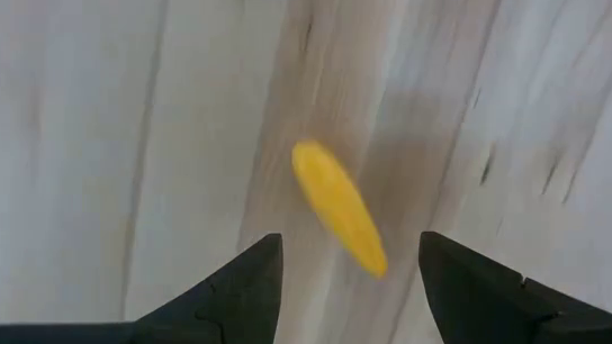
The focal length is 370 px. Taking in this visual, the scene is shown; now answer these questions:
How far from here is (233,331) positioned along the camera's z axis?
0.207ft

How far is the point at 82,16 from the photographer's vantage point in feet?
0.456

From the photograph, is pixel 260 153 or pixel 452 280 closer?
pixel 452 280

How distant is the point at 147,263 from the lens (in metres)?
0.158

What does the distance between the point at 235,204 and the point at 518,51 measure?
0.126m

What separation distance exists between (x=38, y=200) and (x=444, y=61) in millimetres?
174

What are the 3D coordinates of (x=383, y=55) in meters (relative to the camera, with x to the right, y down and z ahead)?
(0.030, -0.044, 0.140)

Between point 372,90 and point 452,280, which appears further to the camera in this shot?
point 372,90

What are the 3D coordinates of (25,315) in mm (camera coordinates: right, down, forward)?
(-126, 64, 163)

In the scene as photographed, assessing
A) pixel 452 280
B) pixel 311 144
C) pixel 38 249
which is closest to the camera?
pixel 452 280

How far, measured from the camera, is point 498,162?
0.482 feet

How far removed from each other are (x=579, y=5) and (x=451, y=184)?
82 millimetres

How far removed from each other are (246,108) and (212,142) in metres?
0.020

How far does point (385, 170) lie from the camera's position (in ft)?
0.486

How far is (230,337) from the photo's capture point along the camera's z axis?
0.061m

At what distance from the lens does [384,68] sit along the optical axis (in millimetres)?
141

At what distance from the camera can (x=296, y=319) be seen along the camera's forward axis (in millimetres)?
162

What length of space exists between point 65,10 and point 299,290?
143 millimetres

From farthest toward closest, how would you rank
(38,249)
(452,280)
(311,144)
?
(38,249), (311,144), (452,280)

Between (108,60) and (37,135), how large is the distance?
1.68 inches

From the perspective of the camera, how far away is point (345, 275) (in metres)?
0.158

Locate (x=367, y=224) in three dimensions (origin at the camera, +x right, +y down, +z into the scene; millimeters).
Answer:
(24, 20, 139)
